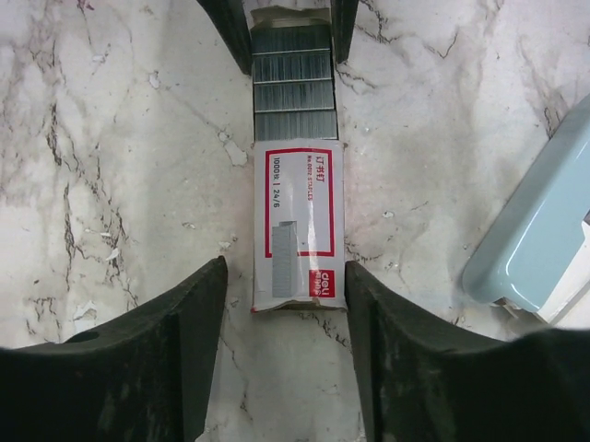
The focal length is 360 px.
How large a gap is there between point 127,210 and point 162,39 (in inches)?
3.33

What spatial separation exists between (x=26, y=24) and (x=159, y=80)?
7.5 centimetres

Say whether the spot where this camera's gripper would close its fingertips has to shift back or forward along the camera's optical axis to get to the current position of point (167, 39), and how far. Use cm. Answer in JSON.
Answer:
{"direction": "forward", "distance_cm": 2.3}

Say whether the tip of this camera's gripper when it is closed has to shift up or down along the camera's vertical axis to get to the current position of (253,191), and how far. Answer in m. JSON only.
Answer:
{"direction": "up", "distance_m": 0.033}

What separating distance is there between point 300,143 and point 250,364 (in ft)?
0.304

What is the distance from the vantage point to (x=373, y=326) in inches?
3.66

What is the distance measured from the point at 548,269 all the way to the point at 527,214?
0.021 metres

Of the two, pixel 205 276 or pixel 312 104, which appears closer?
pixel 205 276

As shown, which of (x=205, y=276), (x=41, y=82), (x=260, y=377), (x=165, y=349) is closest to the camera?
(x=165, y=349)

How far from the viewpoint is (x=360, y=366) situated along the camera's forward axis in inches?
4.52

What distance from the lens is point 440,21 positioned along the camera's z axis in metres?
0.169

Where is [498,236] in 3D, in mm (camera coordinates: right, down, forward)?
(77, 5, 138)

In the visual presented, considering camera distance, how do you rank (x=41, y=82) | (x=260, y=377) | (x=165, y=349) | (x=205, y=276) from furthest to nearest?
(x=41, y=82)
(x=260, y=377)
(x=205, y=276)
(x=165, y=349)

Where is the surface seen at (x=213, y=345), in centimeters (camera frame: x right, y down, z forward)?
(-3.0, 4.4, 12.9)

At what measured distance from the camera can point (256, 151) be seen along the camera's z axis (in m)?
0.146

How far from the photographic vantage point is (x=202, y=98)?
167mm

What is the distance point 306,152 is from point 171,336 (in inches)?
3.34

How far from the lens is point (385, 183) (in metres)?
0.158

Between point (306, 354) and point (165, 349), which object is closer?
point (165, 349)

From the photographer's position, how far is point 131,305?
154mm

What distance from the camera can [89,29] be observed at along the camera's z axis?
174 mm

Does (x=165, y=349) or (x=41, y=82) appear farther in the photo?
(x=41, y=82)

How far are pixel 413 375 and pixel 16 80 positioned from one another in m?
0.213

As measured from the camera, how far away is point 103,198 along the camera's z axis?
16.2 centimetres

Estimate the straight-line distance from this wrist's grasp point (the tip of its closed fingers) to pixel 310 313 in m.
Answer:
0.021

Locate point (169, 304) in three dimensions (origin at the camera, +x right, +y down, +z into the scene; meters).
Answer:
(-0.035, 0.022, 0.098)

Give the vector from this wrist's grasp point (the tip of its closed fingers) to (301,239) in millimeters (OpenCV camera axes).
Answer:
(7, -13, -14)
